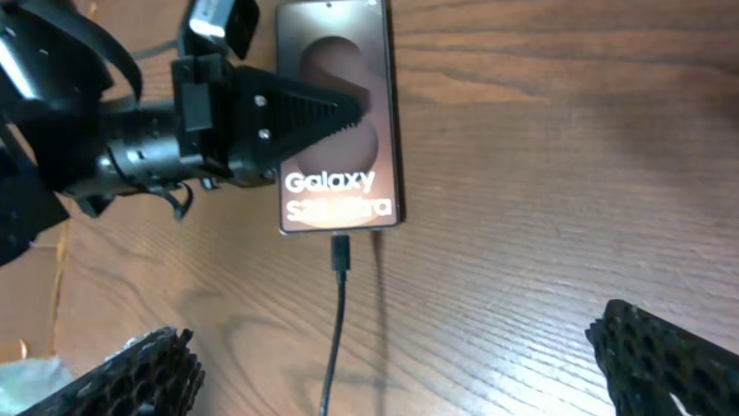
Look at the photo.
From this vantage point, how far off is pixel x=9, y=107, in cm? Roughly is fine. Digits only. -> 23
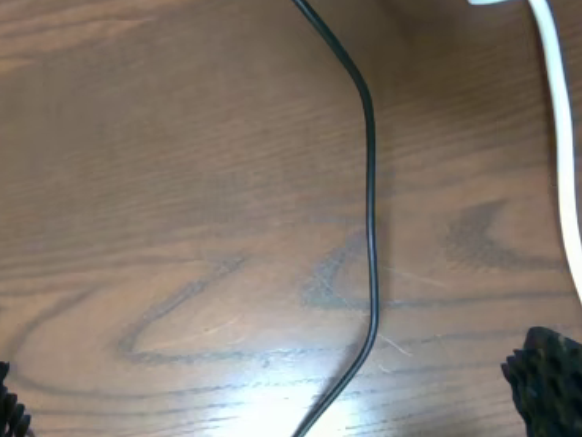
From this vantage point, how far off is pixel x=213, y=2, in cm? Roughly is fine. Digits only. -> 35
